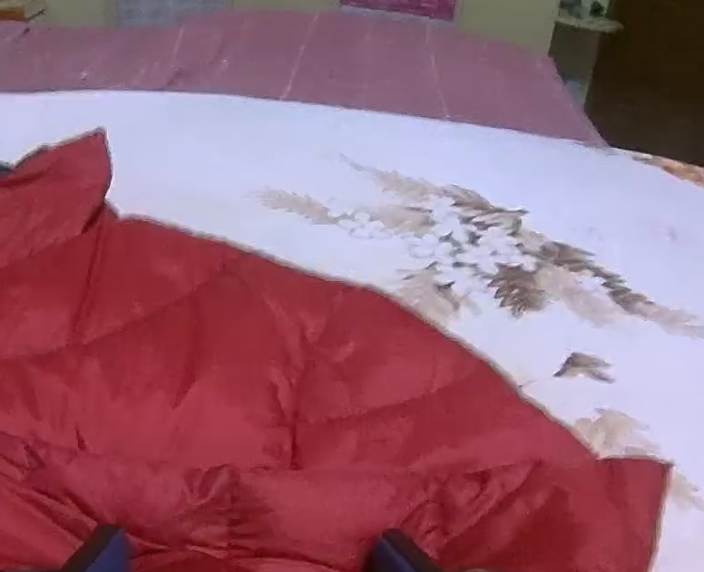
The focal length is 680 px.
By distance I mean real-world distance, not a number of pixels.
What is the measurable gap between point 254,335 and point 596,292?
16.0 centimetres

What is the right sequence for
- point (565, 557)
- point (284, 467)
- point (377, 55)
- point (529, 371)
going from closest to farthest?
1. point (565, 557)
2. point (284, 467)
3. point (529, 371)
4. point (377, 55)

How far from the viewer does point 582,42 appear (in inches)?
98.70

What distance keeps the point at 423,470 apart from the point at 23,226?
161mm

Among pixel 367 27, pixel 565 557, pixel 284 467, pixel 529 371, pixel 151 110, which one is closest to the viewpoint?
pixel 565 557

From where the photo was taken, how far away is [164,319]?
201 millimetres

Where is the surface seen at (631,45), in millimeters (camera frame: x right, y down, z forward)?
(1177, -1018, 2529)

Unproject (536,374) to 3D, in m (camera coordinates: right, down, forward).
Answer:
(0.066, 0.030, 0.232)

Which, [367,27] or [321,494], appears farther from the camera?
[367,27]

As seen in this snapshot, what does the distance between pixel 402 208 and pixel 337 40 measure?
1.32 metres

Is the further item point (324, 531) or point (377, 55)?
point (377, 55)

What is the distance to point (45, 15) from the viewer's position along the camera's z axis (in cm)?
205.8

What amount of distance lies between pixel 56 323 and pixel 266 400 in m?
0.07

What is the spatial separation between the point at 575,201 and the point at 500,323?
139mm

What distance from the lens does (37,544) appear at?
0.13m

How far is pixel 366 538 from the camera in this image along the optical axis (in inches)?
5.83

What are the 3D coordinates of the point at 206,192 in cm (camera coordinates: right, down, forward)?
(-6.7, -4.4, 31.0)

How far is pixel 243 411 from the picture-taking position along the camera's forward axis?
0.18m

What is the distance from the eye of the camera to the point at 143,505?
5.74 inches

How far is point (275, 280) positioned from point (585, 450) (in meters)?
0.12

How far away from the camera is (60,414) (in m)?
0.16

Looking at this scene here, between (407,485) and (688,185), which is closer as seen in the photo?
(407,485)

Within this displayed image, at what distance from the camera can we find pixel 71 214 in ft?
0.76
